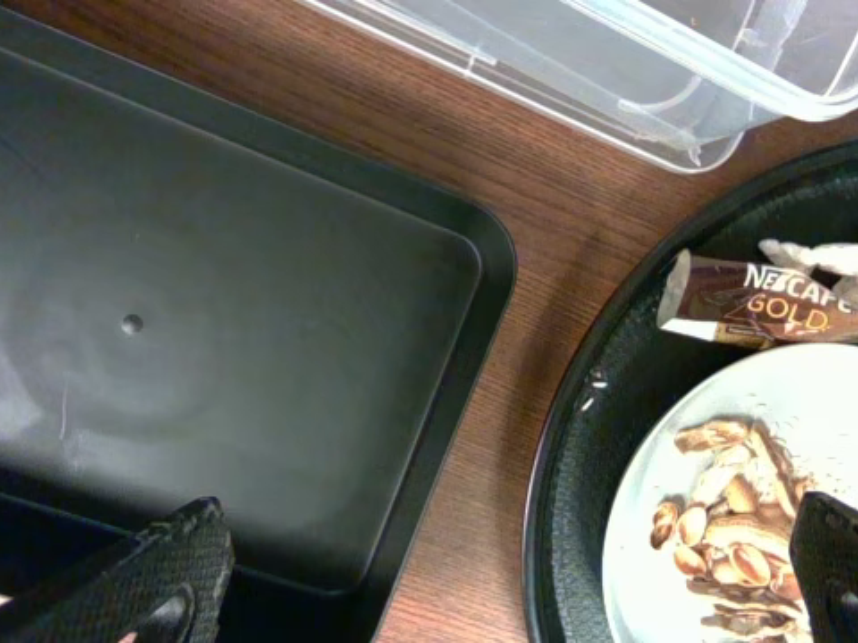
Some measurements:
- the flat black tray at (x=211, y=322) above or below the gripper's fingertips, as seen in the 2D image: above
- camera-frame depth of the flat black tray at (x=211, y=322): 23.8 cm
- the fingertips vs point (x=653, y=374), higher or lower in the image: lower
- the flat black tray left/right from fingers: 12.5 cm to the left
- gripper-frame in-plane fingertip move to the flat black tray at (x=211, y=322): 12.5 cm to the left, 3.3 cm down
